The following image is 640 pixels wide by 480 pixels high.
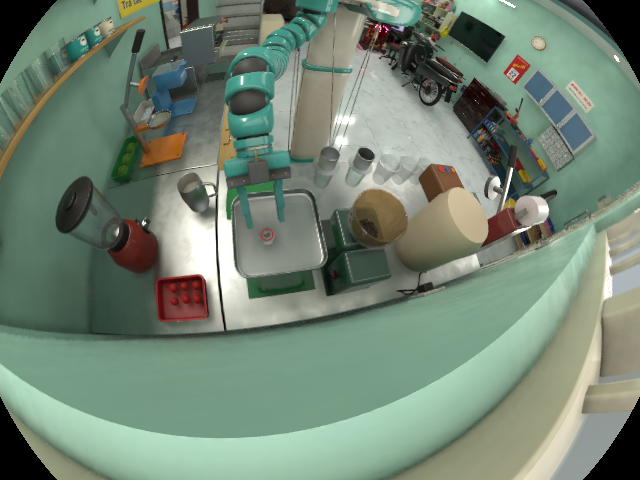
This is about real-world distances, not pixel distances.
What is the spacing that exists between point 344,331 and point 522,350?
0.21m

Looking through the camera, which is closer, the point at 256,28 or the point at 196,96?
the point at 196,96

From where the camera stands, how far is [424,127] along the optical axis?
8.430 ft

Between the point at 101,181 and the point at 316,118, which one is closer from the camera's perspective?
the point at 101,181

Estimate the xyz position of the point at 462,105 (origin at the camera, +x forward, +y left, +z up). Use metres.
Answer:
(2.834, -2.666, 2.517)

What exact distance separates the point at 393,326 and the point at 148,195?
0.93 metres

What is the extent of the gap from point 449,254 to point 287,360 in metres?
0.58

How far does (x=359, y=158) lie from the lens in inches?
26.74

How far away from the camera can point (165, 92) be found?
0.72 meters

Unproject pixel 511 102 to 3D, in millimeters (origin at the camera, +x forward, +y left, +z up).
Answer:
(2034, -3231, 2320)

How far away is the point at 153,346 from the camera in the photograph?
0.837 ft

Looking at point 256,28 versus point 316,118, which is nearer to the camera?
point 316,118

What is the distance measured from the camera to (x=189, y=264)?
60.8cm

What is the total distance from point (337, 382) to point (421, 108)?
3898 mm

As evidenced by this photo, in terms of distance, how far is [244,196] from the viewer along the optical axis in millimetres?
354

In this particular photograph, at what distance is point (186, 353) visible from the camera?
19.4 cm

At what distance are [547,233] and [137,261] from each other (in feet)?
12.32

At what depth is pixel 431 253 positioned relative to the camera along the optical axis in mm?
598

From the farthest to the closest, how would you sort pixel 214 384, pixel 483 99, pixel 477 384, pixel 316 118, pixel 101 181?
1. pixel 483 99
2. pixel 316 118
3. pixel 101 181
4. pixel 214 384
5. pixel 477 384

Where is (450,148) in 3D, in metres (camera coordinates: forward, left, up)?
(2.531, -1.901, 1.333)

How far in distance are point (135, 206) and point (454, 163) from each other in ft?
10.70

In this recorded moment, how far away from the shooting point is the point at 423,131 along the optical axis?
2517 millimetres

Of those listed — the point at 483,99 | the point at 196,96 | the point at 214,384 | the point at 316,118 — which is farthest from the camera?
the point at 483,99
